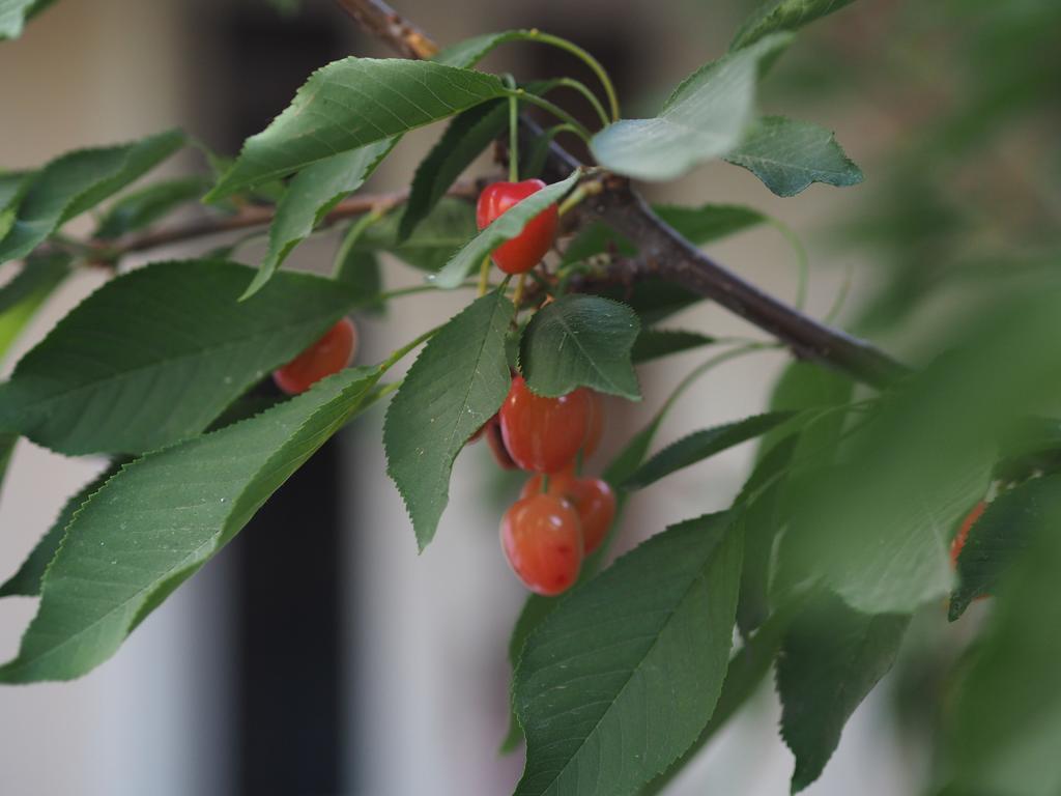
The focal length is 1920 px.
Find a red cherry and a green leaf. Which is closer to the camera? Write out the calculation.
Red cherry: at (542, 543), depth ≈ 41.4 cm
Green leaf: at (354, 115), depth ≈ 34.5 cm
Compare the depths: 34.5 < 41.4
Answer: green leaf
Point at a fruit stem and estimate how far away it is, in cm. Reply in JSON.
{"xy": [514, 131], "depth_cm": 38.1}
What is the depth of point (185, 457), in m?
0.36
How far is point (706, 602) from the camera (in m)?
0.36
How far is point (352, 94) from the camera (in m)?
0.34
